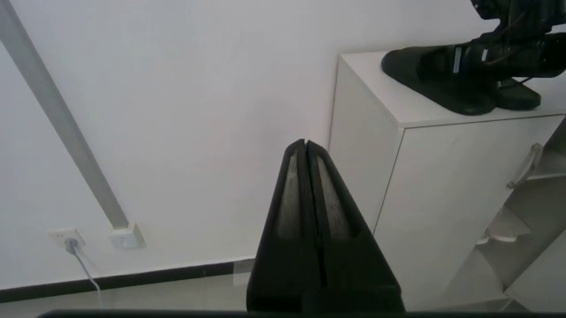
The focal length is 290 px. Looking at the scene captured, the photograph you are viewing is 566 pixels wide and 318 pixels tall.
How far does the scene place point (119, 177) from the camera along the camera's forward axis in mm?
586

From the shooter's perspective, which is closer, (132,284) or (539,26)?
(539,26)

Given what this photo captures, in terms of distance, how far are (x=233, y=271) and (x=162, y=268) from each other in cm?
19.5

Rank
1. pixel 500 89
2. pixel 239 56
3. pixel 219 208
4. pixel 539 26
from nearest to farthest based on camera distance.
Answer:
1. pixel 539 26
2. pixel 500 89
3. pixel 239 56
4. pixel 219 208

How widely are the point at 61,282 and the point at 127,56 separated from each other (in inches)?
26.09

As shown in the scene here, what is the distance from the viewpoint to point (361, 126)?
1.403ft

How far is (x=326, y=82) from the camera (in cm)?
53.2

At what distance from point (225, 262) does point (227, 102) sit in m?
0.481

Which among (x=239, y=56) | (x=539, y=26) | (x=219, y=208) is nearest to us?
(x=539, y=26)

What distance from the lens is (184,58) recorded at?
47.3 centimetres

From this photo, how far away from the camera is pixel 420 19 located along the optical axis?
1.631 ft

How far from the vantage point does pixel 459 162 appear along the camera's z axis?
0.363 meters

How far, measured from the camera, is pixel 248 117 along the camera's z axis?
552 mm

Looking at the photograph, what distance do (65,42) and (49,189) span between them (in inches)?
12.37

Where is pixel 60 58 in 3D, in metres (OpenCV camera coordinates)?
(-0.345, -0.160, 0.447)

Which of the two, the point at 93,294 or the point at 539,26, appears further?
the point at 93,294

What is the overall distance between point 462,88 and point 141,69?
1.544ft

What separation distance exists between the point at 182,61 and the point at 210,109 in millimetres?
94

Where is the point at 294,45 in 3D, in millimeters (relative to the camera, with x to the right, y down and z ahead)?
(22, -196, 488)

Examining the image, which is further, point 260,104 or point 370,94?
point 260,104

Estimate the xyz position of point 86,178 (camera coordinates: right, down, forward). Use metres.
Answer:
(-0.381, 0.035, 0.558)

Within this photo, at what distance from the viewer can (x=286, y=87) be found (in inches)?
20.79

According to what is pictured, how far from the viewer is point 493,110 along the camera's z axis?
33.0 centimetres
